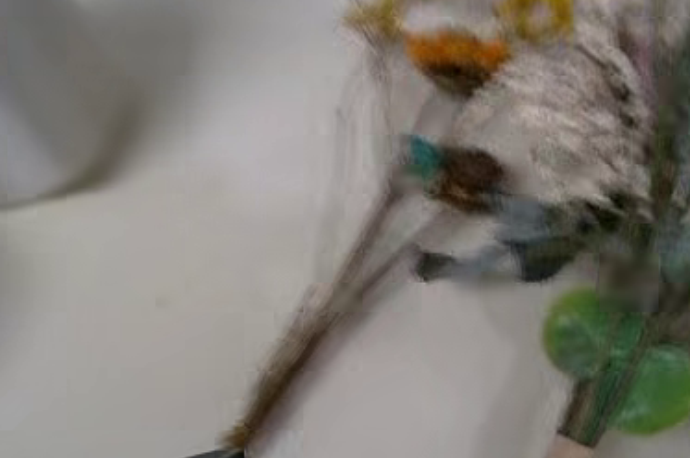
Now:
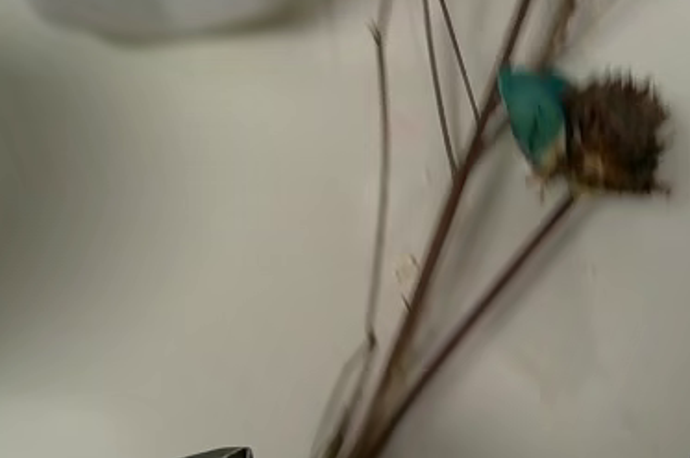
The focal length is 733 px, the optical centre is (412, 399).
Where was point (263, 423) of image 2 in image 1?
[42, 443]
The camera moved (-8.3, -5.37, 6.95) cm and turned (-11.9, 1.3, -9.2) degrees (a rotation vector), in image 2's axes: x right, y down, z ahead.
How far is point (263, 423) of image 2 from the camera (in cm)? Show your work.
Match in image 1: (42, 443)
Lens distortion: small
With the camera's turn undone = (42, 443) rotated by (11.9, -1.3, 9.2) degrees = (24, 227)
Shift in x = 24 − 263 = -239 px
Pixels from centre = 24 − 412 = -388 px
Depth = (focal length × move right − pixels from centre × move ahead) / shift = (733 × (-8.3) − (-388) × 6.95) / (-239) = (-6083.9 − (-2696.6)) / (-239) = -3387.3 / (-239) = 14.2 cm
